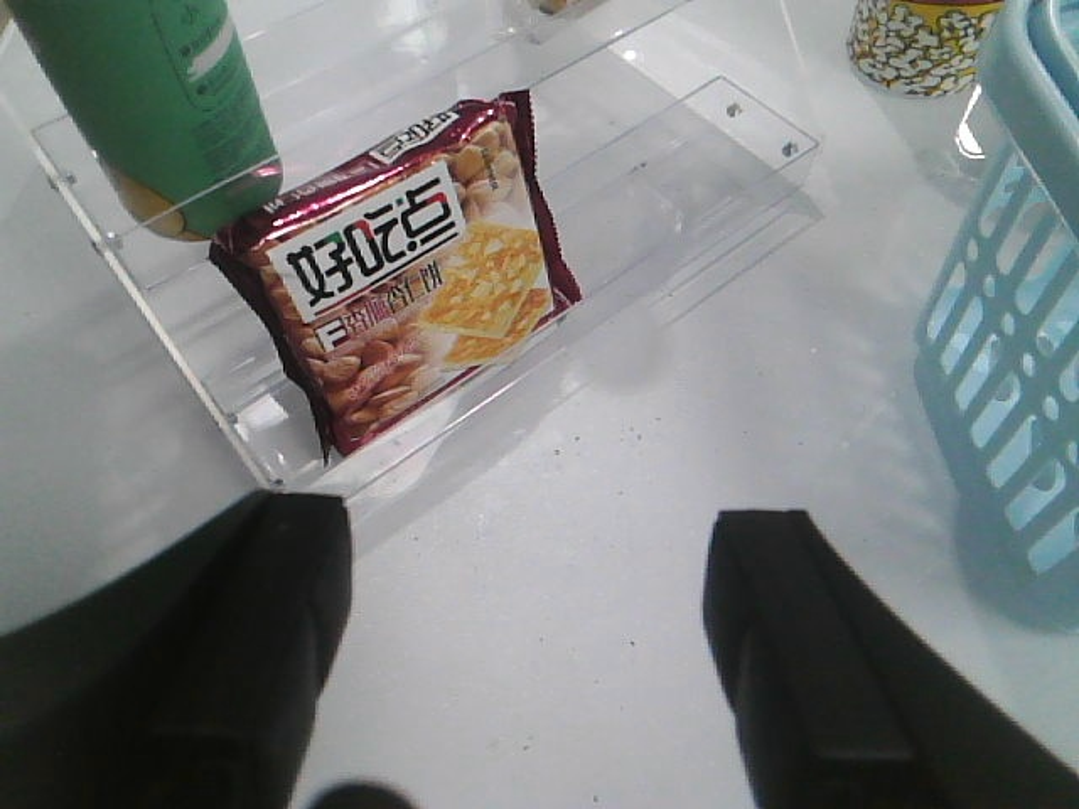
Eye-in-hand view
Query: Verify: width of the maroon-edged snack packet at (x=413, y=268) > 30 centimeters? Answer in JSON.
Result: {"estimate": false}
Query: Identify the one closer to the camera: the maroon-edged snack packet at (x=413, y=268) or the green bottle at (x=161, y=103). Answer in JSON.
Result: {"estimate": "green bottle"}
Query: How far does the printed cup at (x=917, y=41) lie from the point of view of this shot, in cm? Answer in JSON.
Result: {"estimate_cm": 50.3}
